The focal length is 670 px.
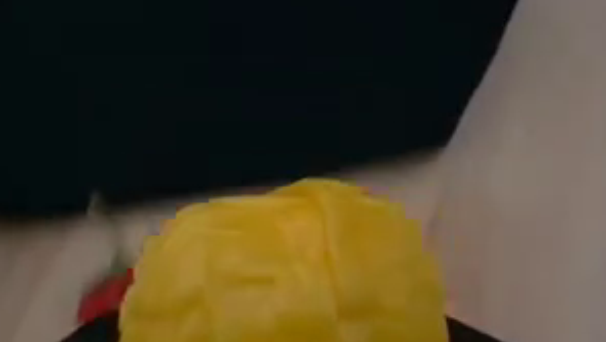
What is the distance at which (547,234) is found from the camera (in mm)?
229

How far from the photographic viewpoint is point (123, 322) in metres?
0.085

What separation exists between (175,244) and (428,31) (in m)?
0.195

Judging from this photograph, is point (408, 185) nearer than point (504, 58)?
Yes

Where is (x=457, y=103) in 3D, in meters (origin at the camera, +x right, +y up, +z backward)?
(0.053, 0.023, -0.245)

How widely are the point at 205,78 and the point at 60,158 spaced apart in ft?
0.194

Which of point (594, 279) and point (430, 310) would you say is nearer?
point (430, 310)

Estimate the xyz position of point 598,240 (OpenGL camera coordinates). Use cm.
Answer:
(9.6, -2.4, -23.1)

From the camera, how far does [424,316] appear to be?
0.087m

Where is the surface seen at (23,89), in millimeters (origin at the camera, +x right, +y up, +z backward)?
(-99, 29, -227)

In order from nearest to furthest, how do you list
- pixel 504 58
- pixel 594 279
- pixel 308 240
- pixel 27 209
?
pixel 308 240 < pixel 27 209 < pixel 594 279 < pixel 504 58

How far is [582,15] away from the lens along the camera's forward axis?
28.2 centimetres

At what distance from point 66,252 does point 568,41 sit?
0.667 ft

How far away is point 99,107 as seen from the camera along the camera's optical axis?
0.745 ft

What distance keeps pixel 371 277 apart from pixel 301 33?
18.3 cm

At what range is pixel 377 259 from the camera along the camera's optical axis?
8.6cm

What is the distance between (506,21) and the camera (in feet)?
0.873

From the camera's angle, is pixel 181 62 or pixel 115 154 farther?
pixel 181 62

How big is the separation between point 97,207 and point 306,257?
14.4cm

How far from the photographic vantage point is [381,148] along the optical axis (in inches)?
9.17

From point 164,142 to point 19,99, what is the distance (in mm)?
54

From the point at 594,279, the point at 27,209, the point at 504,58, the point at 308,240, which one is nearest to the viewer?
the point at 308,240

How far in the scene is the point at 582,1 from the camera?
0.937 feet
